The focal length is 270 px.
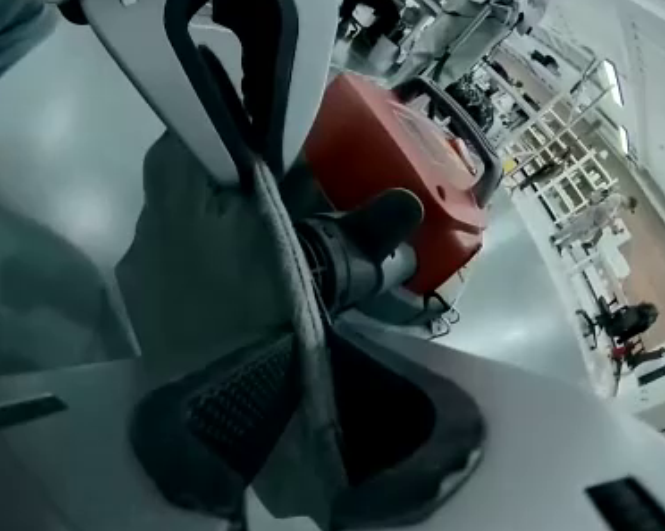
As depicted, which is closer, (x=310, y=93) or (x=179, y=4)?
(x=179, y=4)

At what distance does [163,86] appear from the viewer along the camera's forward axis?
0.07 meters

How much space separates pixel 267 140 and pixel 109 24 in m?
0.07

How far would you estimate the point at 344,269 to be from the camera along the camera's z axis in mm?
149

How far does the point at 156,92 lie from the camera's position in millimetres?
68

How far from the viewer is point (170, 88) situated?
69mm

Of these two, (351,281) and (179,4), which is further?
(351,281)

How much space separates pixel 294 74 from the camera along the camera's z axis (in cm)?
8.6

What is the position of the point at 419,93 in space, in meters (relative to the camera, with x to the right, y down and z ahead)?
(0.095, -0.173, 0.237)

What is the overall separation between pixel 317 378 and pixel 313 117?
10.3 cm

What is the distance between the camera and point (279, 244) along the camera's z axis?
0.375 feet

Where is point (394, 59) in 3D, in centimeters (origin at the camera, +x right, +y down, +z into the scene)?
(55.4, -166.9, 180.0)

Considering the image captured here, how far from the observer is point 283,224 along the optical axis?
116 millimetres

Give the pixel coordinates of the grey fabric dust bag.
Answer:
(181, 244)

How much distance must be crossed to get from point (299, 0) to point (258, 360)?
127 millimetres

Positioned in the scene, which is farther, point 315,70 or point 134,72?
point 315,70

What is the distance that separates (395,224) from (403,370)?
0.09m

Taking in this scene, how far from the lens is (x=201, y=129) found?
0.273 ft
